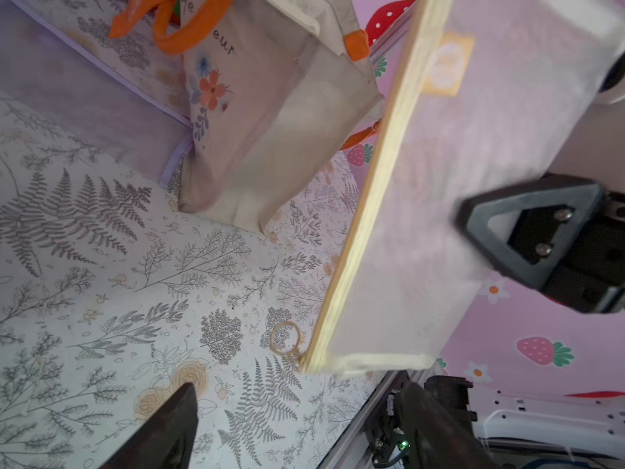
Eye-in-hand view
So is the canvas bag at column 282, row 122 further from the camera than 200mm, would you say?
Yes
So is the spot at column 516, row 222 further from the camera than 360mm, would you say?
No
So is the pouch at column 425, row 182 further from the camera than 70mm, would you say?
Yes
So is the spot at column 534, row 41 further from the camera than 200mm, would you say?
No
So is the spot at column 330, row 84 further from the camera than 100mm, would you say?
Yes
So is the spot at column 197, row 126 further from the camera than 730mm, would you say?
No
